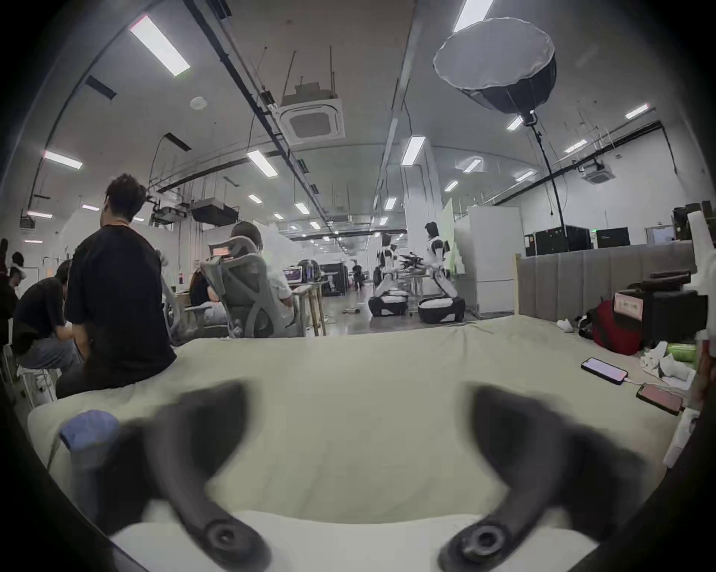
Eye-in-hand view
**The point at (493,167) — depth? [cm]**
563.8 centimeters

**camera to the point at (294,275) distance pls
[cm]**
221.0 centimeters

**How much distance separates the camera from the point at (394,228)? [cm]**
729.7 centimeters

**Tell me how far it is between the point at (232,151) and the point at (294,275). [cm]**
494.9 centimeters

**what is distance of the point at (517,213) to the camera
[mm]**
2742 millimeters

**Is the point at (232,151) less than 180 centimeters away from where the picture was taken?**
nope

